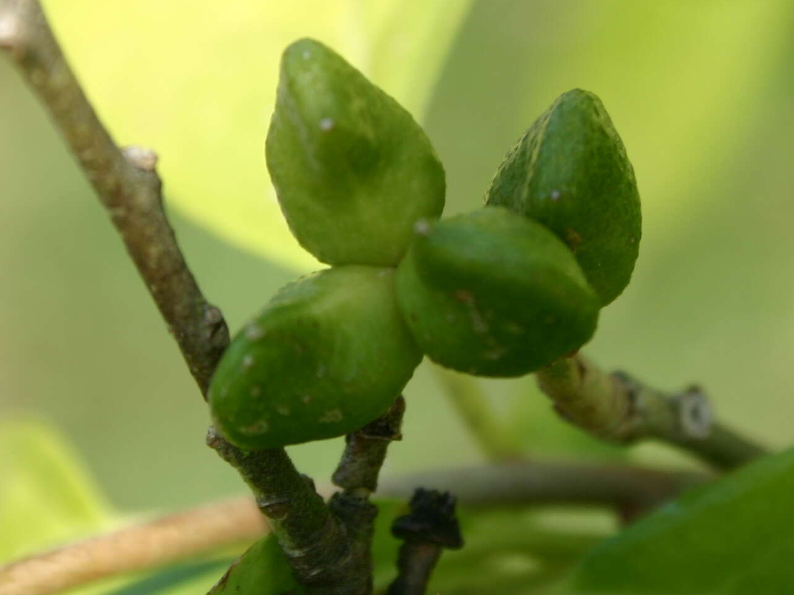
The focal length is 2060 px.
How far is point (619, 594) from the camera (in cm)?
14.4
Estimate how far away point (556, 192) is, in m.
0.106
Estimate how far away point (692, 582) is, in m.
0.142
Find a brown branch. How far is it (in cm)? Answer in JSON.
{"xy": [248, 524], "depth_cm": 13.7}
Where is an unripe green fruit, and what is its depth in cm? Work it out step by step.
Position in the image: (347, 161)
Endpoints: (294, 43), (393, 266)
Apparent size = √((393 − 294)² + (266 − 43)²) = 244 px
True size ≈ 1.3 cm
Distance from the camera = focal length × true size ÷ apparent size = 2060 × 1.3 ÷ 244 = 11.0 cm
